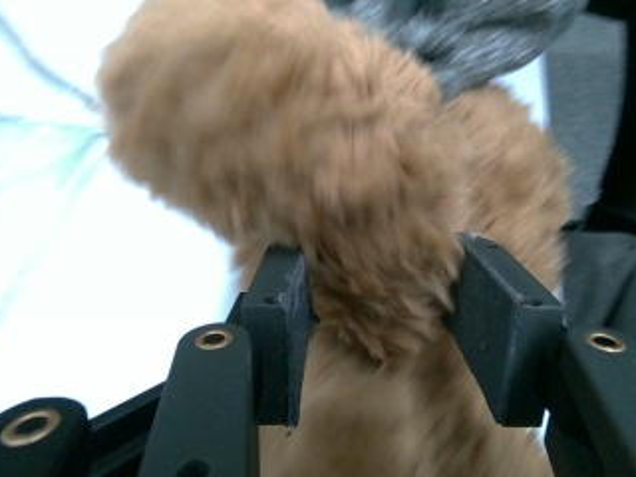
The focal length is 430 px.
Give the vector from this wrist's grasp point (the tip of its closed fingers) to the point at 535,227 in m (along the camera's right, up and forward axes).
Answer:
(0.045, 0.011, 0.006)

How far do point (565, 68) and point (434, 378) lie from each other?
138.7cm

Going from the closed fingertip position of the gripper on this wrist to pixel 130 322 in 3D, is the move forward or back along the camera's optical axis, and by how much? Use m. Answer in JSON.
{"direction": "forward", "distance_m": 0.130}

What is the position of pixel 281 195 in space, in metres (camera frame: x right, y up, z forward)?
(-0.007, 0.009, 0.089)

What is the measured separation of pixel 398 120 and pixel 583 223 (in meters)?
0.441

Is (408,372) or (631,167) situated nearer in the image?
(408,372)

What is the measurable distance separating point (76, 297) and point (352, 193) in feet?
0.744

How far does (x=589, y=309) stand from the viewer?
0.321 m

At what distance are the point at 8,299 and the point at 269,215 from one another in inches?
9.45

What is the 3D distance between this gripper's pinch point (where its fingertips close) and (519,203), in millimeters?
47

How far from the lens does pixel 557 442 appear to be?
0.065 meters

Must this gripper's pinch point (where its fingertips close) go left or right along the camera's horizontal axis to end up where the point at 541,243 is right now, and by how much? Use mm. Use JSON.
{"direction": "right", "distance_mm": 46}

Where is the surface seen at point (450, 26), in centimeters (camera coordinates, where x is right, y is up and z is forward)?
(4.9, 7.8, 15.6)

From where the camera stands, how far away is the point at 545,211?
12.4 centimetres

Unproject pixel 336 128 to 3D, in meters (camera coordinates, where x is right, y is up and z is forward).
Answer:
(0.004, 0.022, 0.086)

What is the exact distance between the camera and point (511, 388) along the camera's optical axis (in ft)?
0.239

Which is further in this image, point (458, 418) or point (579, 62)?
point (579, 62)

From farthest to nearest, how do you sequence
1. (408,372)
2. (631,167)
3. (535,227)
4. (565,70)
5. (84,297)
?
(565,70)
(631,167)
(84,297)
(535,227)
(408,372)

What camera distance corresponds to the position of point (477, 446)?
9.0cm

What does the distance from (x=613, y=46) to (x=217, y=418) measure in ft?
5.128

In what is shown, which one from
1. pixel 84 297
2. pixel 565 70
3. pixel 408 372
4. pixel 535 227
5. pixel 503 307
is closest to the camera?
pixel 503 307

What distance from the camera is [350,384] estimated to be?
0.096 m

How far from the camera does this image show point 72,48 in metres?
0.376

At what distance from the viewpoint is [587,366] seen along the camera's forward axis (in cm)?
5.9

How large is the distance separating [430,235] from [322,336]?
1.33 inches

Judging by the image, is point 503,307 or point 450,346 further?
point 450,346

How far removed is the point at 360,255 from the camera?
0.298ft
